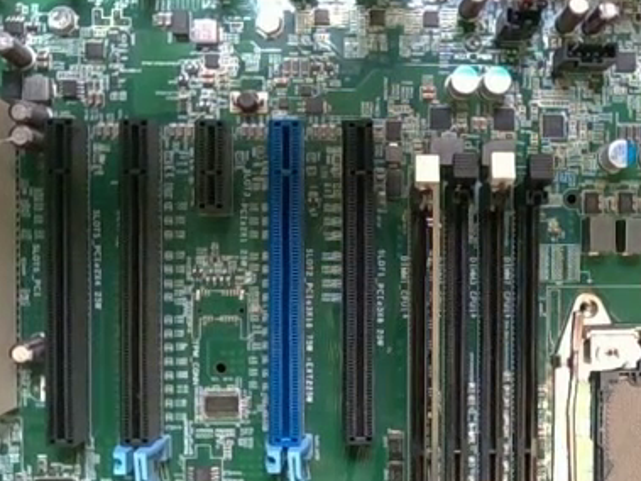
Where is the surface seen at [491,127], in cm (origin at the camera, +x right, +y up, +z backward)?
(5.1, 3.3, -19.5)

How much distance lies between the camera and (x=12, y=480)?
19.7cm

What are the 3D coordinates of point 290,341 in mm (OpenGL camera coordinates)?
(-8, -28, -188)

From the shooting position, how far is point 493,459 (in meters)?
0.189

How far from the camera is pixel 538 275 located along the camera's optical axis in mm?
191

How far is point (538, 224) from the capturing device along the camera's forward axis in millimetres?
191

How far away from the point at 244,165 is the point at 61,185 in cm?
5.1

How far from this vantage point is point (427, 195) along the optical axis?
7.34 inches

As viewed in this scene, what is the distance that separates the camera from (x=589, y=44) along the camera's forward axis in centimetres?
18.5

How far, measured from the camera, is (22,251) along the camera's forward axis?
199 millimetres

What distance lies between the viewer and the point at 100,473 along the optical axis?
0.644 ft

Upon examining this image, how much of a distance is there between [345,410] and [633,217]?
101mm

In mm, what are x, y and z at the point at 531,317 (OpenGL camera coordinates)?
(62, -23, -190)

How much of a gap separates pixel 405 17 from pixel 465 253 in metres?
0.072

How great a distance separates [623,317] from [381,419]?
78mm

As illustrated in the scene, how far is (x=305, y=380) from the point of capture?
0.639 ft

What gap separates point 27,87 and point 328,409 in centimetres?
12.7

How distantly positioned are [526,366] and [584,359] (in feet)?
0.058
